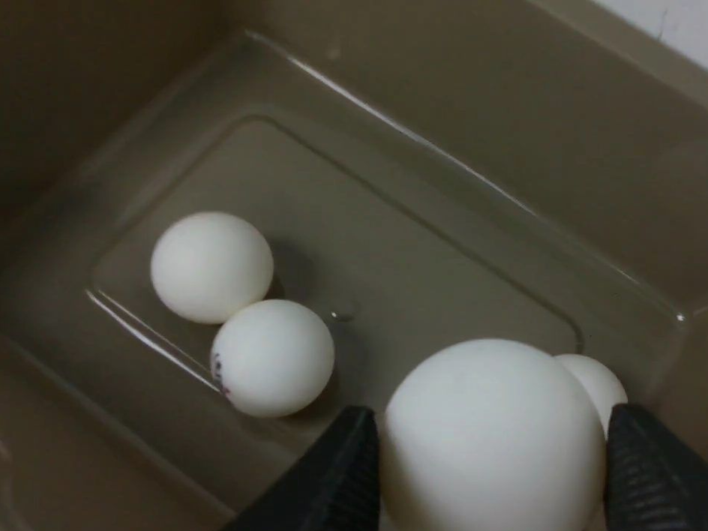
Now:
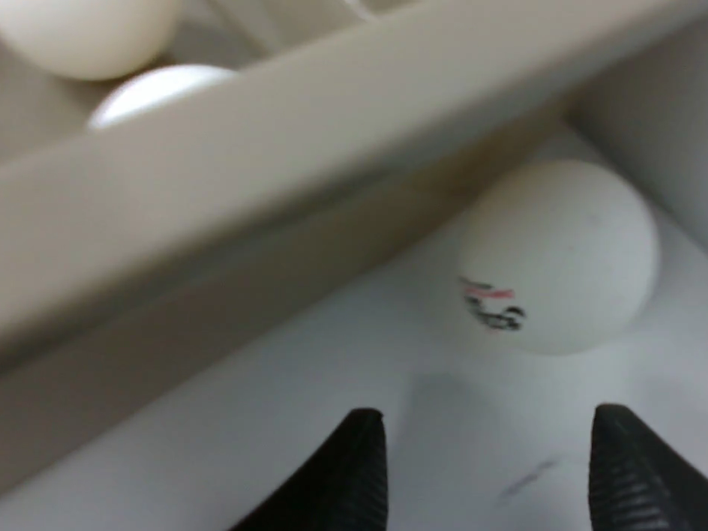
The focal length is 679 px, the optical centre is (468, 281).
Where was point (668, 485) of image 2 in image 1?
on the gripper
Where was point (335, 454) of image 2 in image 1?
on the gripper
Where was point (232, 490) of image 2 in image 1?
out of view
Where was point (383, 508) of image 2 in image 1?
on the gripper
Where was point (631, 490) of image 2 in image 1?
on the gripper
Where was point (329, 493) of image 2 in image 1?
on the gripper
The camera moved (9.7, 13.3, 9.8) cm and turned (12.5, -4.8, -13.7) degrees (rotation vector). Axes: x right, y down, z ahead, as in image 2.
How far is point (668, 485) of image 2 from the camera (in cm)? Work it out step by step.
Same point in image 1: it moves with the camera, so can't triangulate
Estimated depth ≈ 8.7 cm
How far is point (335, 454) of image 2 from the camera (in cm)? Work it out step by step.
Same point in image 1: it moves with the camera, so can't triangulate
Estimated depth ≈ 9.7 cm
